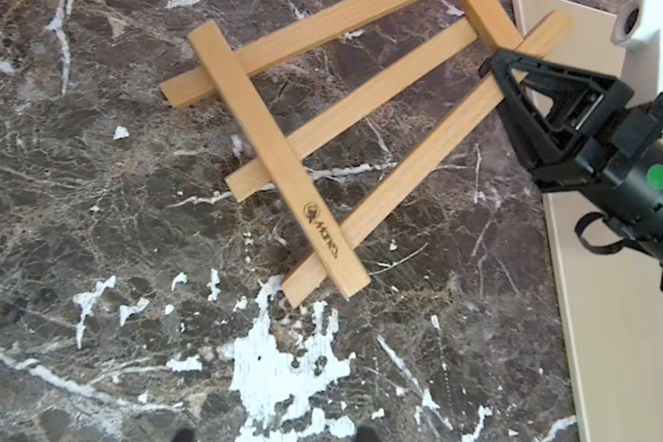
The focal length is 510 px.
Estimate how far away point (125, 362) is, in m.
0.32
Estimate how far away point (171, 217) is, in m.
0.35
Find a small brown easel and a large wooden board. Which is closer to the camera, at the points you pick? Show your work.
Small brown easel: at (223, 75), depth ≈ 32.1 cm
Large wooden board: at (653, 414), depth ≈ 49.1 cm
Comparison: 32.1 < 49.1
Closer: small brown easel
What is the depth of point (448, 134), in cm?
36.2
